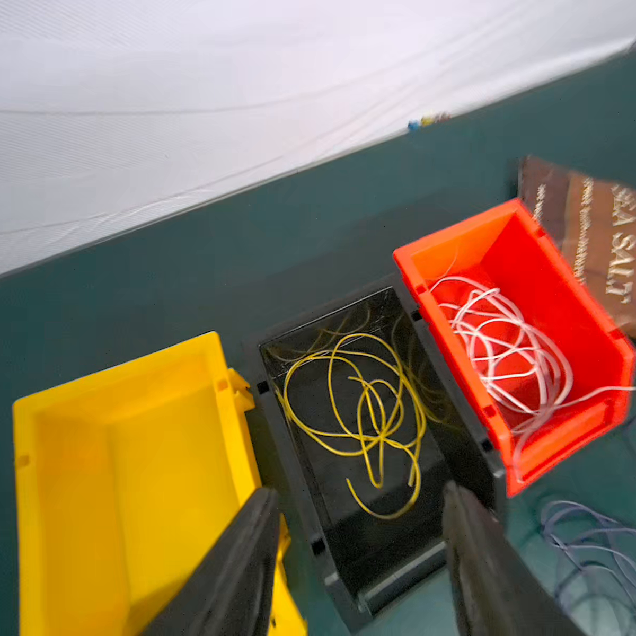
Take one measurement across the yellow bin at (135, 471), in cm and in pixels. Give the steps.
Actual span ≈ 13.0 cm
Edge pixels: (16, 489), (259, 481)
Span in the image = √((259 - 16)² + (489 - 481)²) = 243 px
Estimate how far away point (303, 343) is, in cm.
26.6
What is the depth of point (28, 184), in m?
0.288
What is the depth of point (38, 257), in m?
0.341
